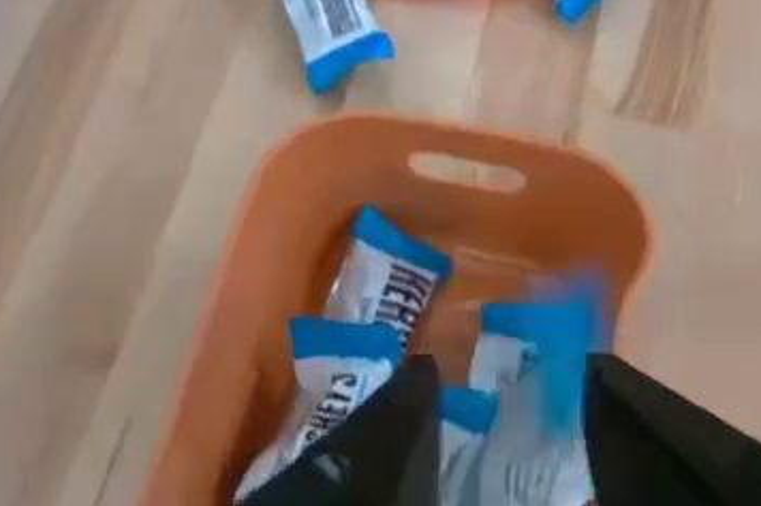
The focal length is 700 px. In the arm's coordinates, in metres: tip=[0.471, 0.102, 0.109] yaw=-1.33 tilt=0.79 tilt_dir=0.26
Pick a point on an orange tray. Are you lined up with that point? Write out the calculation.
Orange tray: pixel (242, 351)
Where the gripper would land if it went straight down: (510, 476)
Error right in the picture: about -0.068 m
Error up in the picture: about 0.029 m
Picture right, in the arm's axes = (cos(yaw), sin(yaw)) = (cos(-1.33), sin(-1.33)) = (0.238, -0.971)
Picture up, in the arm's axes = (-sin(yaw), cos(yaw)) = (0.971, 0.238)
Move = error right * picture right + error up * picture up = -0.068 * (0.238, -0.971) + 0.029 * (0.971, 0.238) = (0.012, 0.073) m
New position = tip + move = (0.471, 0.102) + (0.012, 0.073) = (0.483, 0.175) m
Length of the move = sqrt(0.012^2 + 0.073^2) = 0.074 m
Lined up (within 0.02 m)? 0.074 >= 0.02, so no
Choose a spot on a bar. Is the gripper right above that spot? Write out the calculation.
Bar: pixel (535, 374)
Where the gripper would land if it went straight down: (510, 476)
Error right in the picture: about 0.008 m
Error up in the picture: about 0.029 m
Picture right, in the arm's axes = (cos(yaw), sin(yaw)) = (cos(-1.33), sin(-1.33)) = (0.238, -0.971)
Picture up, in the arm's axes = (-sin(yaw), cos(yaw)) = (0.971, 0.238)
Move = error right * picture right + error up * picture up = 0.008 * (0.238, -0.971) + 0.029 * (0.971, 0.238) = (0.030, -0.001) m
New position = tip + move = (0.471, 0.102) + (0.030, -0.001) = (0.501, 0.101) m
Length of the move = sqrt(0.030^2 + (-0.001)^2) = 0.030 m
Lined up (within 0.02 m)? 0.030 >= 0.02, so no
